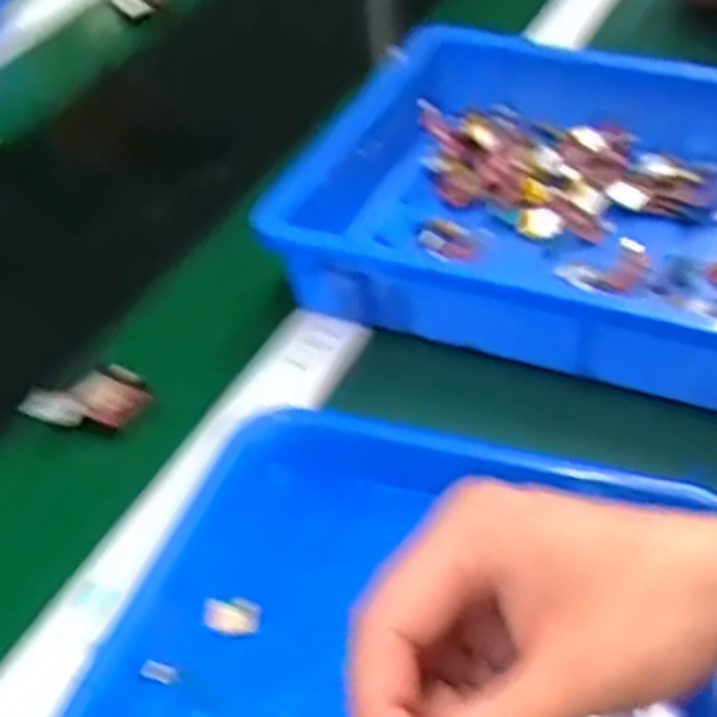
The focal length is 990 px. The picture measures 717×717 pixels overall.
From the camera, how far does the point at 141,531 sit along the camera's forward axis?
0.465m

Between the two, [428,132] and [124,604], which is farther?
[428,132]

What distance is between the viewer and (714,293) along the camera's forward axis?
0.543 meters

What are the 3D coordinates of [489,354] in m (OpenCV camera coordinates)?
(0.071, -0.002, 0.537)

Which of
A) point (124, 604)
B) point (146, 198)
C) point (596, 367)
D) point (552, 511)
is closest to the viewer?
point (552, 511)

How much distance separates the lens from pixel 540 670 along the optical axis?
0.806 feet

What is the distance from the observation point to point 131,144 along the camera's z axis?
1.346m

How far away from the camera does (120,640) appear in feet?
1.389

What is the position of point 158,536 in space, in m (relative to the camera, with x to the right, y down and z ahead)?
(-0.091, 0.082, 0.460)

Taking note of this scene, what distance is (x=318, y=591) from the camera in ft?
1.451

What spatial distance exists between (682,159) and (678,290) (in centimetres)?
14.1

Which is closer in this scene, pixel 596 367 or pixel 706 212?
pixel 596 367

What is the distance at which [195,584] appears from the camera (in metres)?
0.442

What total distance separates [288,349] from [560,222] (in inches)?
7.22

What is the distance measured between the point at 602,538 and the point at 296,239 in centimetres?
30.9

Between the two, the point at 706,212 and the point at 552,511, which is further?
the point at 706,212

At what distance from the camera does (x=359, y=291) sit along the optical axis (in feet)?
1.782

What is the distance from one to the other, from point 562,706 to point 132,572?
0.260m

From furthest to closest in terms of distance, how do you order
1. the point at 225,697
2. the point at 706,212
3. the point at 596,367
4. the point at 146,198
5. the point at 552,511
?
1. the point at 146,198
2. the point at 706,212
3. the point at 596,367
4. the point at 225,697
5. the point at 552,511

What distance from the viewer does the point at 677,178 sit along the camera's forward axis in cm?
62.5

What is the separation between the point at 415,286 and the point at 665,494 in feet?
0.553

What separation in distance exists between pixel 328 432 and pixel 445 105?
0.932ft

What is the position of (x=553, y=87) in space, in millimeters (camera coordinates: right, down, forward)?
(127, -175, 656)
